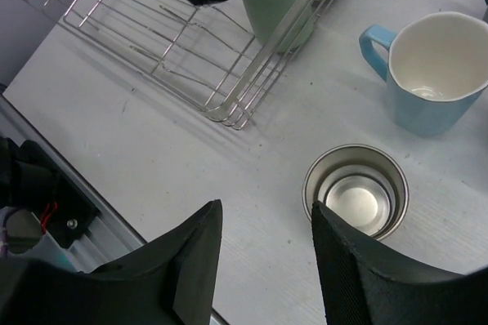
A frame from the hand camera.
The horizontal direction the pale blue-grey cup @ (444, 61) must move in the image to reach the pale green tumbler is left.
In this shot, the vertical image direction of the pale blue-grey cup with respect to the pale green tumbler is down.
